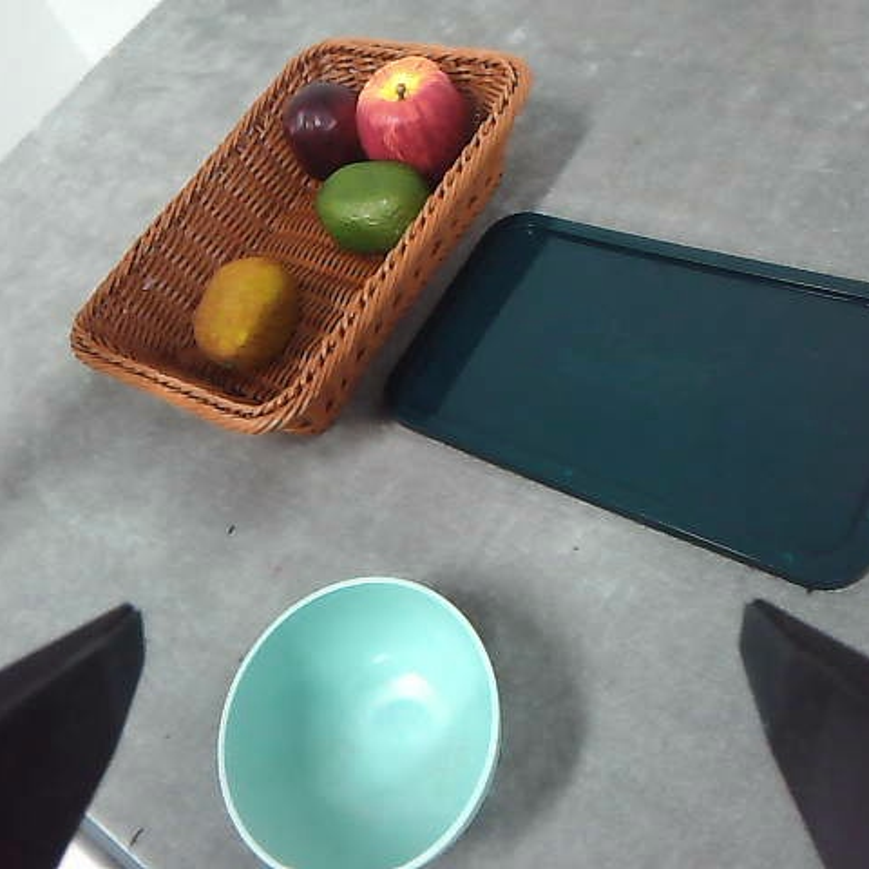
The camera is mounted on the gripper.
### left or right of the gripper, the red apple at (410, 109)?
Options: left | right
left

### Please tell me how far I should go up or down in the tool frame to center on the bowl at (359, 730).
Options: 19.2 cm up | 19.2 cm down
19.2 cm down

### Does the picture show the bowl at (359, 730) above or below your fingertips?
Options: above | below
below

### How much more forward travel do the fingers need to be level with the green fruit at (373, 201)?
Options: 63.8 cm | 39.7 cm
39.7 cm

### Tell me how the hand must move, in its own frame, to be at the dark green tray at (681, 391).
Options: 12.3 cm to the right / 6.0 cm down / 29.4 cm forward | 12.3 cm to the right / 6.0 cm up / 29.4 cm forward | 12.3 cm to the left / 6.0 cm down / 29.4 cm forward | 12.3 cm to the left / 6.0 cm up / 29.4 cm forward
12.3 cm to the right / 6.0 cm down / 29.4 cm forward

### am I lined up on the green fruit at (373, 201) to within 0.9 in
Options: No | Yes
No

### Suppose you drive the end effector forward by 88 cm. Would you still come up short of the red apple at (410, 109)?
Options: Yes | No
No

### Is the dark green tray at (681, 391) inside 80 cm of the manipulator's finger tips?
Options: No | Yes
Yes

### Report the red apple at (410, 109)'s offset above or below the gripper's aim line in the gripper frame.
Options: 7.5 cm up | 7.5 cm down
7.5 cm up

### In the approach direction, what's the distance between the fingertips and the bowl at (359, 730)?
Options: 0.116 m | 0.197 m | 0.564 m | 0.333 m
0.197 m

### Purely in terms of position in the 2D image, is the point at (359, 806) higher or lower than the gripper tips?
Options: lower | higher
lower

